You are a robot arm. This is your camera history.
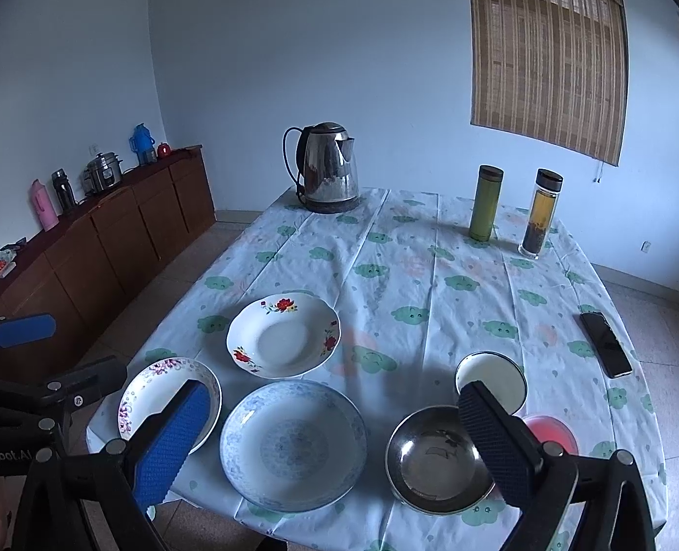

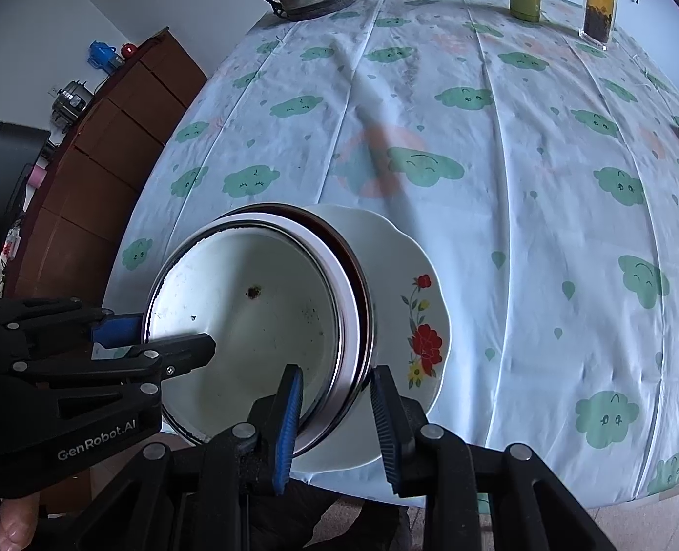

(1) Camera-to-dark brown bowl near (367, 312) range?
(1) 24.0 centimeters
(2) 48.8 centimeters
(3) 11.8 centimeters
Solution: 3
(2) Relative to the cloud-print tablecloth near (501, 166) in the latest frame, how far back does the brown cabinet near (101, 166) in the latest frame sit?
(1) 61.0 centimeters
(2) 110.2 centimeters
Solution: 2
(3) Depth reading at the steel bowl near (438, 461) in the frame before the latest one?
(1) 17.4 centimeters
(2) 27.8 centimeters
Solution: 2
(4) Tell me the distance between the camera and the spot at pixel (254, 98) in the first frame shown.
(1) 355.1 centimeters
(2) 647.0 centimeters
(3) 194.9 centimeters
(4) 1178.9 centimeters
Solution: 3
